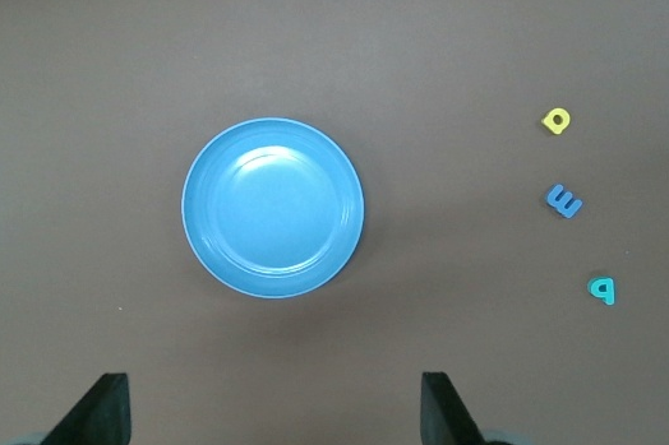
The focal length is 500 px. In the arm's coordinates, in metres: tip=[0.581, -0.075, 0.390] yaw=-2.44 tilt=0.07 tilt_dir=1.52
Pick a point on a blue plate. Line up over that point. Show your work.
Blue plate: at (273, 196)
Where the gripper would land: (315, 204)
Error right in the image: about -0.046 m
Error up in the image: about 0.009 m
Image right, in the arm's axes = (cos(yaw), sin(yaw)) = (cos(-2.44), sin(-2.44)) = (-0.764, -0.645)
Image up, in the arm's axes = (-sin(yaw), cos(yaw)) = (0.645, -0.764)
Move = error right * image right + error up * image up = -0.046 * (-0.764, -0.645) + 0.009 * (0.645, -0.764) = (0.041, 0.023) m
New position = tip + move = (0.581, -0.075) + (0.041, 0.023) = (0.622, -0.052) m
Length of the move = sqrt(0.041^2 + 0.023^2) = 0.047 m
Lined up before the move (within 0.02 m)? 0.047 >= 0.02, so no
